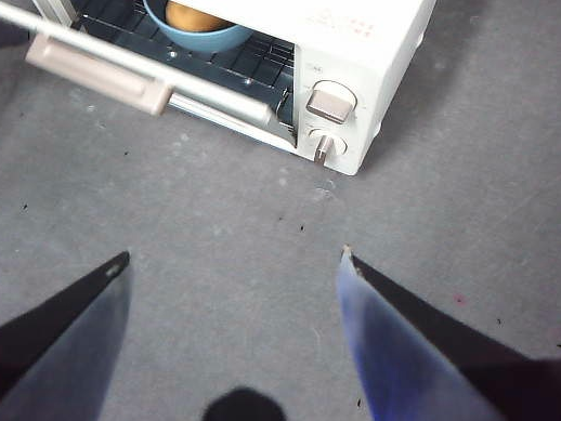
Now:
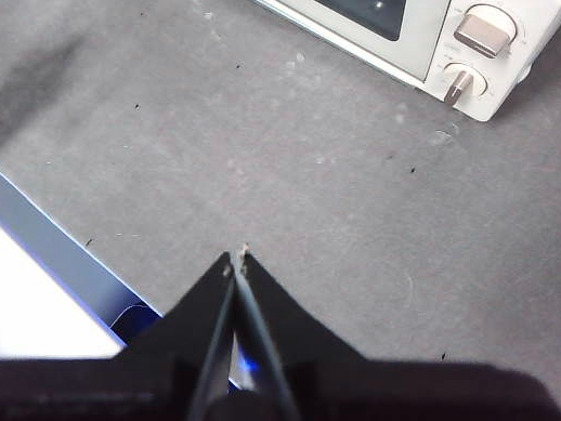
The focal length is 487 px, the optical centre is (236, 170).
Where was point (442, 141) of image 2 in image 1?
[322, 197]
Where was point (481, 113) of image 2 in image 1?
[348, 168]
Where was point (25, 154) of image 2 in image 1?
out of view
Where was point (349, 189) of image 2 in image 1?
[248, 256]
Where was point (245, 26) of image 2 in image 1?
[128, 114]
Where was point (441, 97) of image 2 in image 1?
[312, 159]
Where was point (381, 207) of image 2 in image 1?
[280, 267]
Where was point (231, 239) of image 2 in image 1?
[140, 328]
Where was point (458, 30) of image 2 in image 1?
[309, 104]
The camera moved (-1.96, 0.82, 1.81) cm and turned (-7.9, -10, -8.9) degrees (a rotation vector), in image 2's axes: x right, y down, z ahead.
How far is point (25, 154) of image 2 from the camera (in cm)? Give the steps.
Same point in image 1: out of view, so can't triangulate
Depth: about 55.4 cm
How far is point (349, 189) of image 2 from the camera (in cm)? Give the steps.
Same point in image 1: (248, 256)
Lens distortion: small
Without the rotation = (248, 256) rotated by (7.9, 10, 8.9) degrees = (325, 196)
Shift in x = 325 - 349 = -24 px
Pixels from centre = 325 - 236 = 89 px
Depth = (focal length * move right - pixels from centre * move ahead) / shift = (487 * (-1.96) - 89 * 1.81) / (-24) = (-954.52 - 161.09) / (-24) = -1115.61 / (-24) = 46.5 cm
